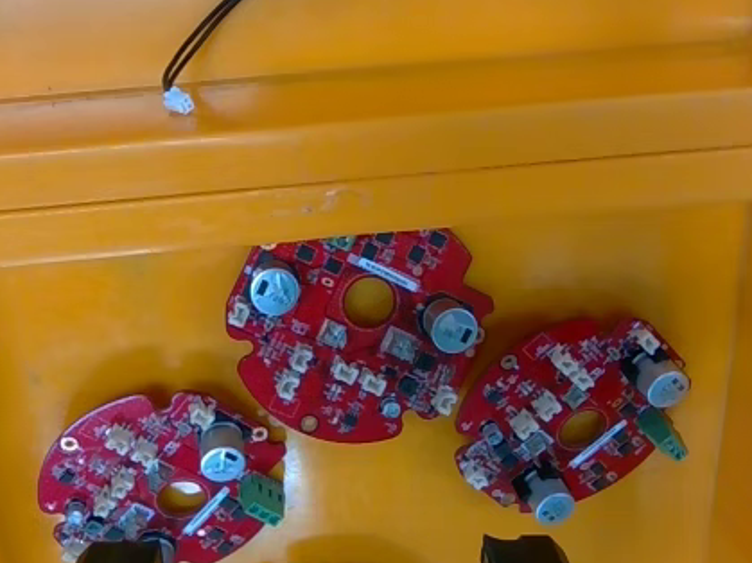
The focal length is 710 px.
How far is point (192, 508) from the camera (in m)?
0.281
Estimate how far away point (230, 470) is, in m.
0.250
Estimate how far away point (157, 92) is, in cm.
23.1
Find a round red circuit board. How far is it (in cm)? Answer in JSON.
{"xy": [523, 415], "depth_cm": 26.2}
